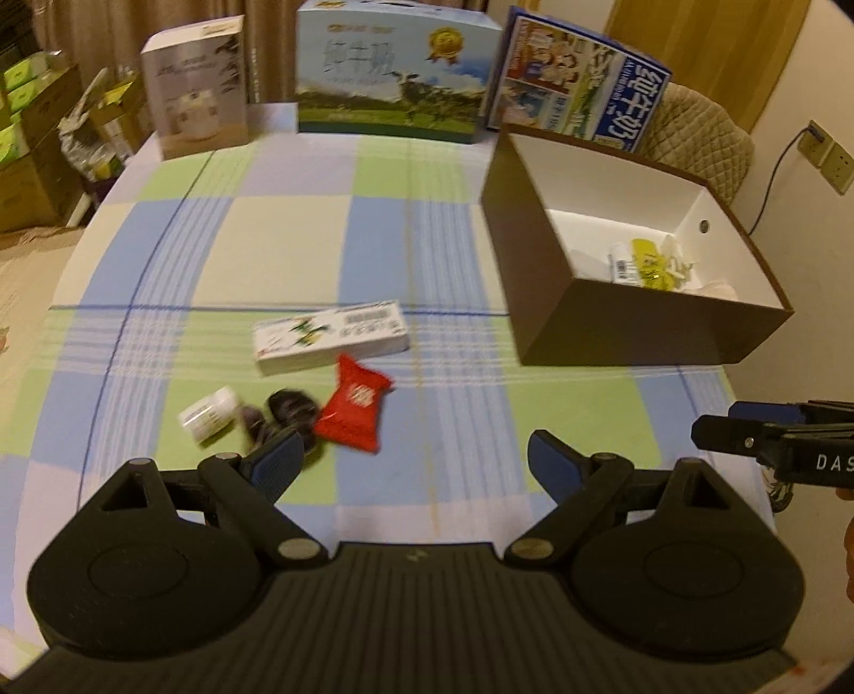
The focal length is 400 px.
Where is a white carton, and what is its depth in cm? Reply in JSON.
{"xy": [363, 331], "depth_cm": 32.5}
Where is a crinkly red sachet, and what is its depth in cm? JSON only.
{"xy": [348, 420], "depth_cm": 28.1}
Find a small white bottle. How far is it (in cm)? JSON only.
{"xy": [208, 415], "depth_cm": 26.1}
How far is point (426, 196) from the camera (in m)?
0.48
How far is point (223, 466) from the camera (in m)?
0.09
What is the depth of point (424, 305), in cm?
38.0
